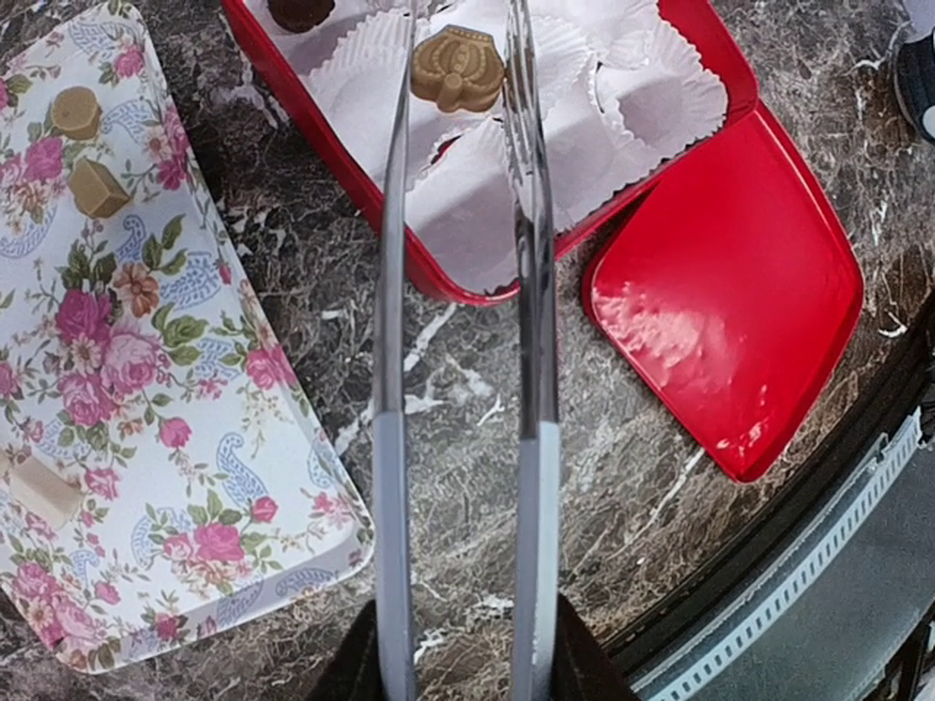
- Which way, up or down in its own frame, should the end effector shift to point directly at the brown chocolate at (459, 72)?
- Up.
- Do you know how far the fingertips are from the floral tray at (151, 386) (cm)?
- 17.5 centimeters.
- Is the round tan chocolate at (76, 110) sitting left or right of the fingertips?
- Left.
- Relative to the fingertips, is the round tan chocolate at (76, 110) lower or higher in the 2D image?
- Higher.
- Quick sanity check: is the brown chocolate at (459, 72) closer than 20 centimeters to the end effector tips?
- Yes.
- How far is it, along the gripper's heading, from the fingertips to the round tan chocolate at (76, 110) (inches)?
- 4.8 inches.
